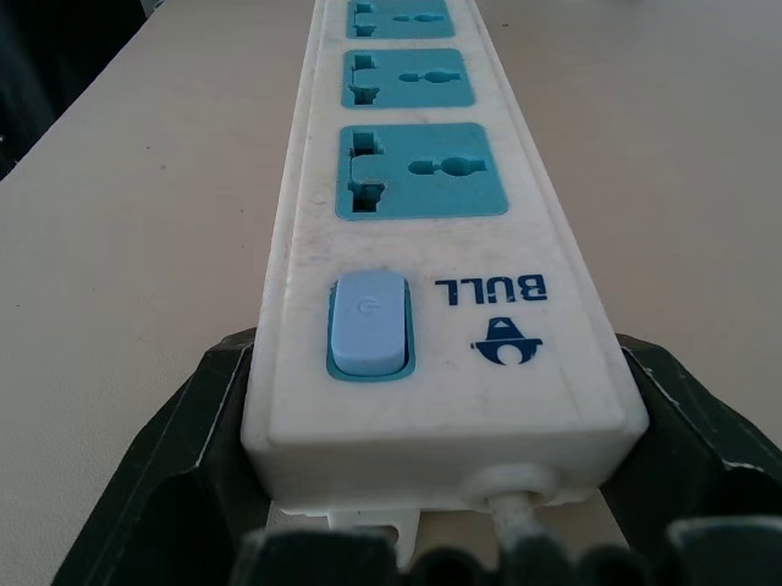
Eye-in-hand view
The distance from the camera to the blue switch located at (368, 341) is 2.6 in.
